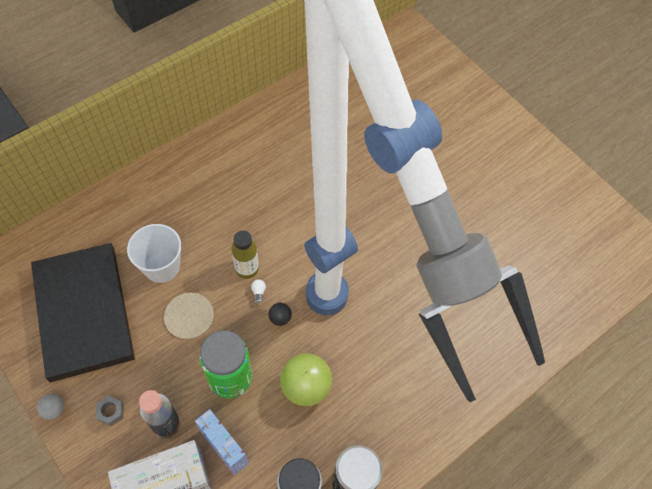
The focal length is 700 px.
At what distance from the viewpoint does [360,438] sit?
3.669ft

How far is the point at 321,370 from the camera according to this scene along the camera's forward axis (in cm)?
109.6

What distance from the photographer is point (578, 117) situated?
8.258 feet

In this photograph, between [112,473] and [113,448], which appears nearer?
[112,473]

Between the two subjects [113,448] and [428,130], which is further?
[113,448]

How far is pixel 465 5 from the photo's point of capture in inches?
108.75

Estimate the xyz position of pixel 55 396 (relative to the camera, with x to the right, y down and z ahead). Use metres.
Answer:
(-0.427, 0.240, 1.101)

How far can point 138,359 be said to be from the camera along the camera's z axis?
1167 mm

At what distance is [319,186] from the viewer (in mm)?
904

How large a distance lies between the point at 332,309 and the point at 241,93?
50.5 centimetres

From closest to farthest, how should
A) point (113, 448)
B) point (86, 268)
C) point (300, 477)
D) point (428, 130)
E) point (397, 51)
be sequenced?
point (428, 130)
point (300, 477)
point (113, 448)
point (86, 268)
point (397, 51)

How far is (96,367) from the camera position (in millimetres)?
1144

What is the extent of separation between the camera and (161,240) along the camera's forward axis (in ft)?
4.040

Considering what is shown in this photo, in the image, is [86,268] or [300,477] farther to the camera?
[86,268]

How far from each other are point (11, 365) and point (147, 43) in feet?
5.731

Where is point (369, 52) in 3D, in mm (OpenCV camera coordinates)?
(41, -182, 662)

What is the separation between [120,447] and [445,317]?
57.9cm

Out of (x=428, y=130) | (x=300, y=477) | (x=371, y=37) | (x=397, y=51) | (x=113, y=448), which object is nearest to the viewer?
(x=371, y=37)

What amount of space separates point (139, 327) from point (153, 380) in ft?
0.324

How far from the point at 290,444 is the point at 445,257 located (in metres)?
0.509

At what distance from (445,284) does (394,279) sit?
0.512m

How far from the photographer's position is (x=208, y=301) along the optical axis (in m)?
1.216

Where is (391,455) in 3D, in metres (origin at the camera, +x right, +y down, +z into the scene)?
(0.104, 0.334, 1.108)
